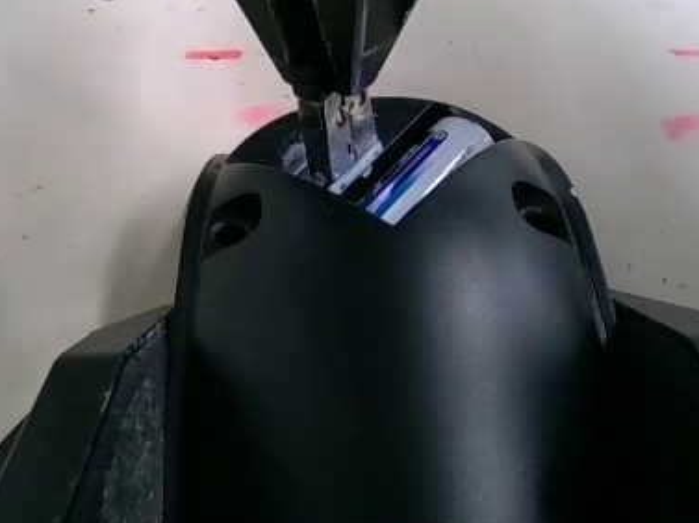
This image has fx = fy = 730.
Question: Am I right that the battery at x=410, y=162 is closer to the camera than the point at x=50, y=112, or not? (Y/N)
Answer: Y.

